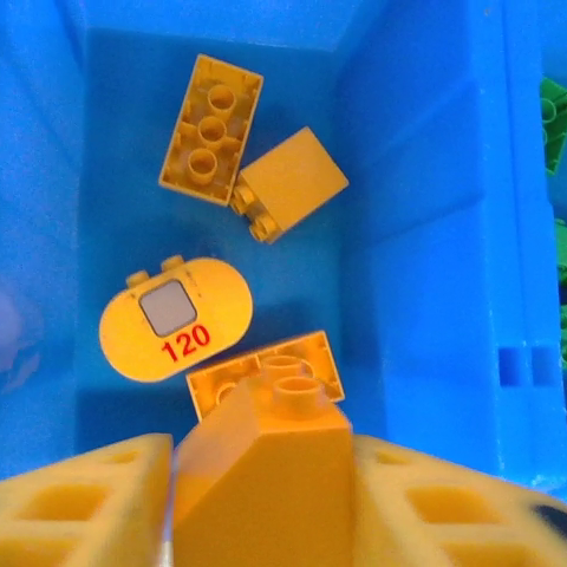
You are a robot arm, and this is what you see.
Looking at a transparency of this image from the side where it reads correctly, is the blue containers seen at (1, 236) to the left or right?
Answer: left
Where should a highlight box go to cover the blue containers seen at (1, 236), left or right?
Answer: left
